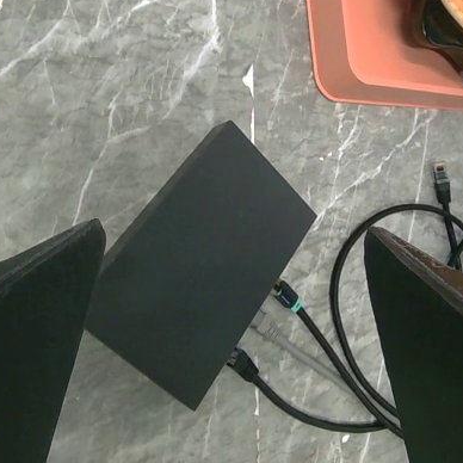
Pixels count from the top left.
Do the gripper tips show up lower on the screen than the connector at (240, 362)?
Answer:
No.
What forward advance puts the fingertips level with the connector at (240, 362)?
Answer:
Along the gripper's pointing direction, the connector at (240, 362) lies ahead of the fingertips by 0.023 metres.
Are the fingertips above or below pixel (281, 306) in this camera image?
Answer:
In the camera image, the fingertips are above pixel (281, 306).
